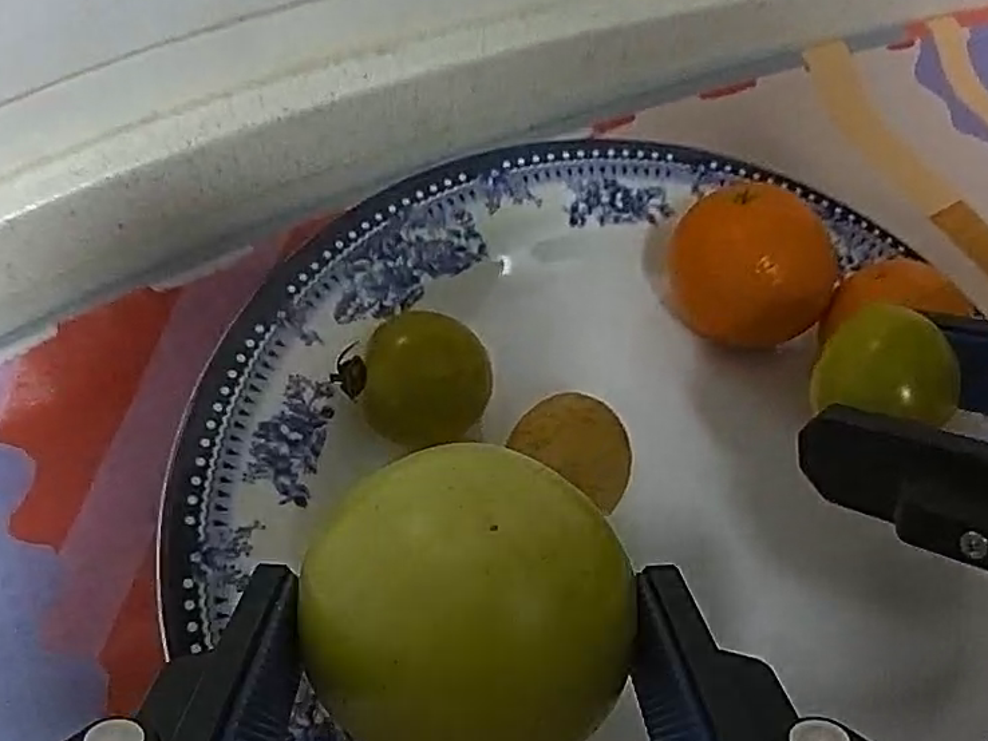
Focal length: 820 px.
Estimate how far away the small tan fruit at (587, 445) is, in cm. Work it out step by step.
Actual size ~ 2.5 cm
Endpoints: (531, 408), (631, 475)
Size in pixels = sqrt((631 - 531)**2 + (475 - 408)**2) = 120 px
Distance from the camera = focal length * actual size / size in pixels = 820 * 2.5 / 120 = 17.1 cm
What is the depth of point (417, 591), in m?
0.09
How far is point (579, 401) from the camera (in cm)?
16.3
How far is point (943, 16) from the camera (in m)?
0.29
